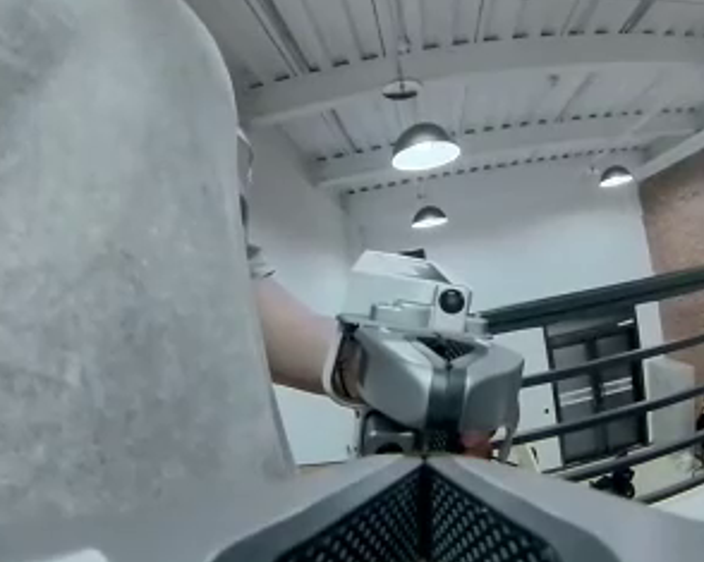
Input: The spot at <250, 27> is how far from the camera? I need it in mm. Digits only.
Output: 2200
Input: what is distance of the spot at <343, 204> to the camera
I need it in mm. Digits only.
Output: 6159
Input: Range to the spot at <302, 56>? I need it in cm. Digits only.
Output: 263.8
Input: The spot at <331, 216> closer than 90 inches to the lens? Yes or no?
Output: No.
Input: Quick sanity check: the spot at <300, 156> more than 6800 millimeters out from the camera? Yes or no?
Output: No.
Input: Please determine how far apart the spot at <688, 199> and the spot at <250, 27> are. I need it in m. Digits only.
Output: 6.244
